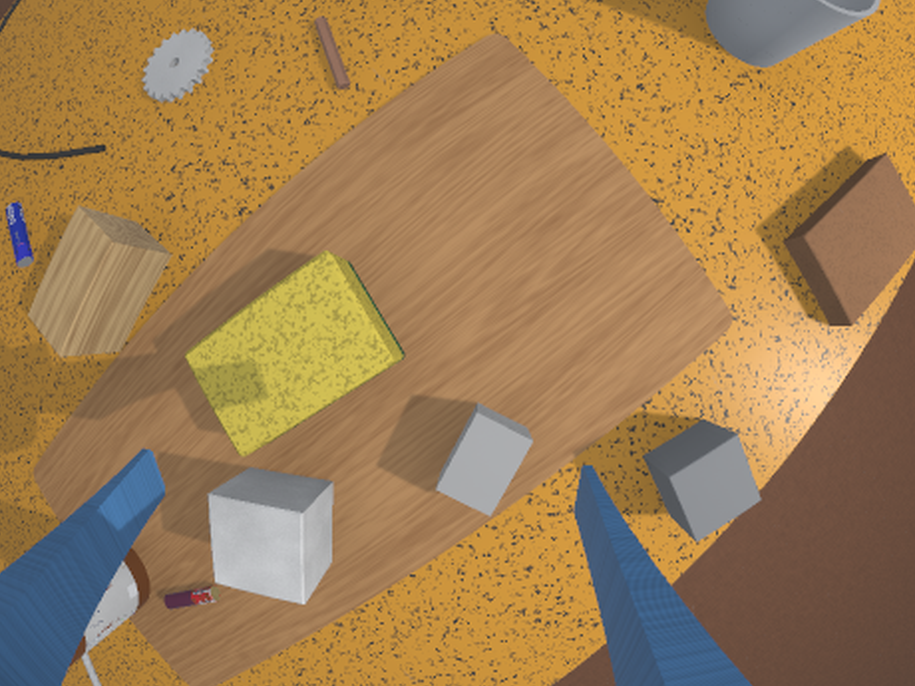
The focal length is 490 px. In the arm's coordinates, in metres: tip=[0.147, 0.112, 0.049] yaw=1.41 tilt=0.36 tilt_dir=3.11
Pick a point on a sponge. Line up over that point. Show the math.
Sponge: pixel (293, 352)
Where the gripper would land: (419, 401)
Error right in the picture ≈ -0.053 m
Error up in the picture ≈ 0.026 m
Picture right, in the arm's axes = (cos(yaw), sin(yaw)) = (cos(1.41), sin(1.41)) = (0.160, 0.987)
Picture up, in the arm's axes = (-sin(yaw), cos(yaw)) = (-0.987, 0.160)
Move = error right × picture right + error up × picture up = -0.053 × (0.160, 0.987) + 0.026 × (-0.987, 0.160) = (-0.034, -0.048) m
Target = tip + move = (0.147, 0.112) + (-0.034, -0.048) = (0.113, 0.064) m
Length of the move = √((-0.034)² + (-0.048)²) = 0.059 m
Lined up before moving (within 0.02 m)? 0.059 ≥ 0.02, so no
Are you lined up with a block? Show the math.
Block: pixel (484, 460)
Where the gripper would land: (419, 401)
Error right in the picture ≈ 0.033 m
Error up in the picture ≈ -0.022 m
Picture right, in the arm's axes = (cos(yaw), sin(yaw)) = (cos(1.41), sin(1.41)) = (0.160, 0.987)
Picture up, in the arm's axes = (-sin(yaw), cos(yaw)) = (-0.987, 0.160)
Move = error right × picture right + error up × picture up = 0.033 × (0.160, 0.987) + (-0.022) × (-0.987, 0.160) = (0.027, 0.029) m
Target = tip + move = (0.147, 0.112) + (0.027, 0.029) = (0.174, 0.141) m
Length of the move = √(0.027² + 0.029²) = 0.040 m
Lined up (within 0.02 m)? 0.040 ≥ 0.02, so no
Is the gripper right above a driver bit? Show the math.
Driver bit: pixel (333, 52)
Where the gripper would land: (419, 401)
Error right in the picture ≈ -0.053 m
Error up in the picture ≈ 0.193 m
Picture right, in the arm's axes = (cos(yaw), sin(yaw)) = (cos(1.41), sin(1.41)) = (0.160, 0.987)
Picture up, in the arm's axes = (-sin(yaw), cos(yaw)) = (-0.987, 0.160)
Move = error right × picture right + error up × picture up = -0.053 × (0.160, 0.987) + 0.193 × (-0.987, 0.160) = (-0.199, -0.021) m
Target = tip + move = (0.147, 0.112) + (-0.199, -0.021) = (-0.052, 0.091) m
Length of the move = √((-0.199)² + (-0.021)²) = 0.200 m
Lined up (within 0.02 m)? 0.200 ≥ 0.02, so no
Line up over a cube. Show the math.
Cube: pixel (703, 478)
Where the gripper would land: (419, 401)
Error right in the picture ≈ 0.136 m
Error up in the picture ≈ -0.031 m
Picture right, in the arm's axes = (cos(yaw), sin(yaw)) = (cos(1.41), sin(1.41)) = (0.160, 0.987)
Picture up, in the arm's axes = (-sin(yaw), cos(yaw)) = (-0.987, 0.160)
Move = error right × picture right + error up × picture up = 0.136 × (0.160, 0.987) + (-0.031) × (-0.987, 0.160) = (0.052, 0.129) m
Target = tip + move = (0.147, 0.112) + (0.052, 0.129) = (0.199, 0.241) m
Length of the move = √(0.052² + 0.129²) = 0.139 m
Lined up before moving (within 0.02 m)? 0.139 ≥ 0.02, so no
